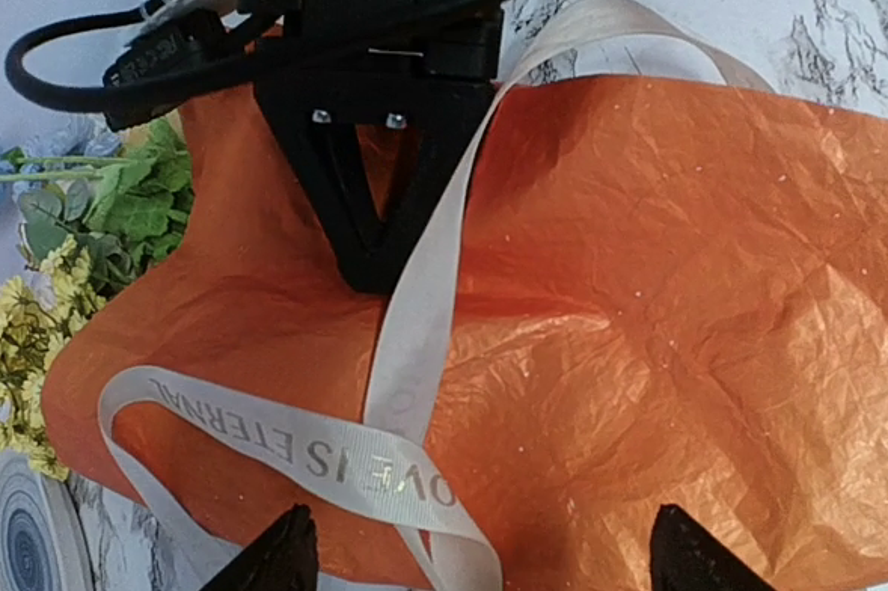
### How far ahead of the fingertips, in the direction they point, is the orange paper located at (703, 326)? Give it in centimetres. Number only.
5.9

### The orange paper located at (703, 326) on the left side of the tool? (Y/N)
N.

